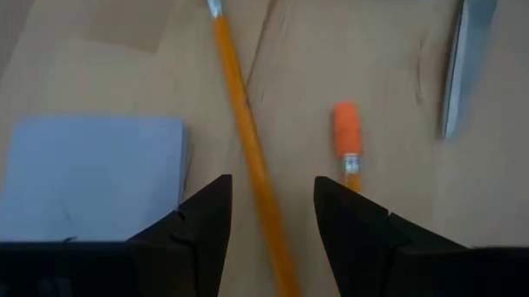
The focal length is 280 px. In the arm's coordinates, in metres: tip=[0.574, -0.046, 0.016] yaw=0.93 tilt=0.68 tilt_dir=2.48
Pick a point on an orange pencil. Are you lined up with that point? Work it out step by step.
Orange pencil: pixel (243, 136)
Going straight down, the gripper lands at: (276, 195)
Error right in the image ≈ -0.014 m
Error up in the image ≈ 0.024 m
Image right, in the arm's axes = (cos(yaw), sin(yaw)) = (cos(0.93), sin(0.93)) = (0.598, 0.802)
Image up, in the arm's axes = (-sin(yaw), cos(yaw)) = (-0.802, 0.598)
Move = error right × image right + error up × image up = -0.014 × (0.598, 0.802) + 0.024 × (-0.802, 0.598) = (-0.028, 0.003) m
New position = tip + move = (0.574, -0.046) + (-0.028, 0.003) = (0.546, -0.043) m
Distance to move = √((-0.028)² + 0.003²) = 0.028 m
Lined up (within 0.02 m)? 0.028 ≥ 0.02, so no
